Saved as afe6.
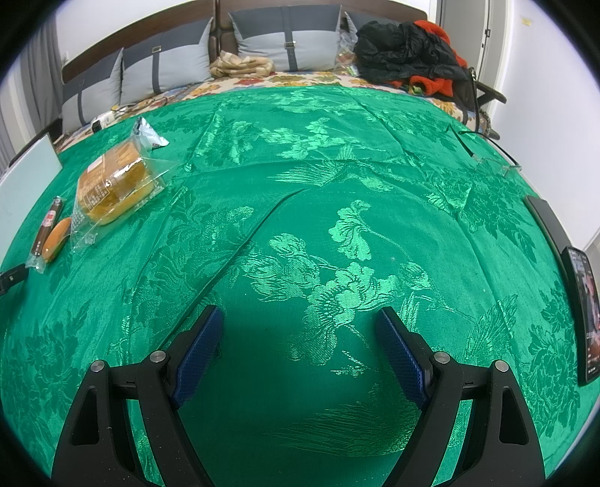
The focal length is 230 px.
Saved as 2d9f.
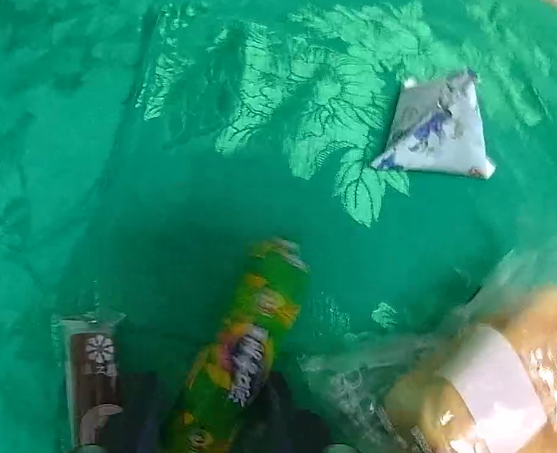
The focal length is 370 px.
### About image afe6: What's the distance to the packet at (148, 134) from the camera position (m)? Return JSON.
{"value_m": 0.236}

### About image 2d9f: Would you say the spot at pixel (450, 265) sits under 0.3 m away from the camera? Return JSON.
{"value": true}

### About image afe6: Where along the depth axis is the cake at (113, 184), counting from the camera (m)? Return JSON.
{"value_m": 0.139}

